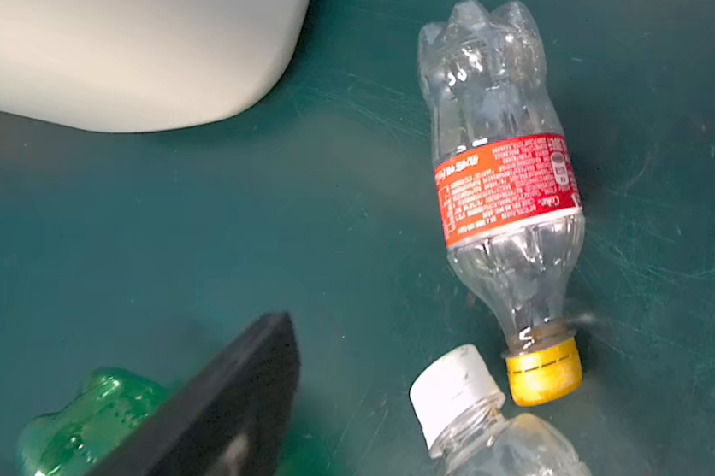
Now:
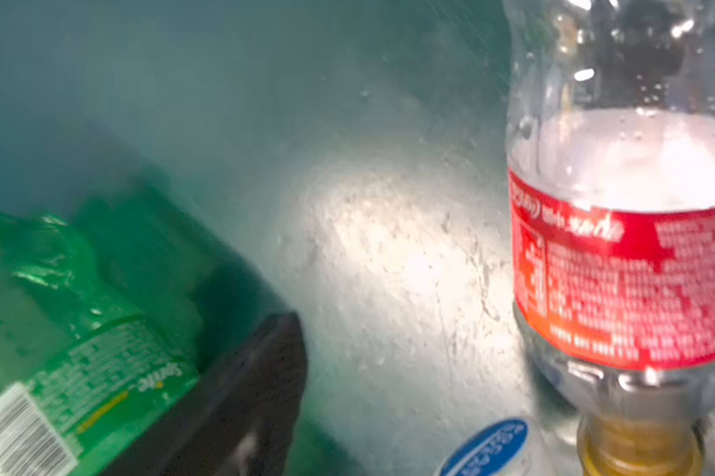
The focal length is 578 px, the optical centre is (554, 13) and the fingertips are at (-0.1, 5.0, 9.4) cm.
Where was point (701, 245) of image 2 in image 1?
[515, 156]
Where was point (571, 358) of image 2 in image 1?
[469, 240]
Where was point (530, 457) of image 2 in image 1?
[467, 349]
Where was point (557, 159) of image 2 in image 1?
[448, 144]
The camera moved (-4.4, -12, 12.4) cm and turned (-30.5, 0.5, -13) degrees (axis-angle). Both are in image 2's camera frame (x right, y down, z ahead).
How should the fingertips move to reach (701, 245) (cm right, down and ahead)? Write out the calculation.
Match in image 1: (515, 156)
Lens distortion: small
With the camera's turn undone = (515, 156) rotated by (30.5, -0.5, 13) degrees = (513, -170)
Shift in y = -170 - 245 = -415 px
Pixels from centre = -170 - 13 = -183 px
Depth = (focal length * move down - pixels from centre * move ahead) / shift = (578 * (-12) - (-183) * 12.4) / (-415) = (-6936 - (-2269.2)) / (-415) = -4666.8 / (-415) = 11.2 cm
Right of the camera: about 2.9 cm
Down from the camera: about 4.3 cm
Offset = (right, down, depth) - fingertips = (2.9, 4.3, 11.2) - (-0.1, 5.0, 9.4) = (3.0, -0.7, 1.8) cm
Between the fingers? no
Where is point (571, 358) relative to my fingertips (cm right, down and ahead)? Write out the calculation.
Match in image 1: (469, 240)
Lens distortion: small
With the camera's turn undone = (469, 240) rotated by (30.5, -0.5, 13) degrees = (456, -101)
Shift in y = -101 - 358 = -459 px
Pixels from centre = -101 - 13 = -114 px
Depth = (focal length * move down - pixels from centre * move ahead) / shift = (578 * (-12) - (-114) * 12.4) / (-459) = (-6936 - (-1413.6)) / (-459) = -5522.4 / (-459) = 12.0 cm
Right of the camera: about 0.4 cm
Down from the camera: about 6.7 cm
Offset = (right, down, depth) - fingertips = (0.4, 6.7, 12.0) - (-0.1, 5.0, 9.4) = (0.5, 1.7, 2.6) cm
Between the fingers? no
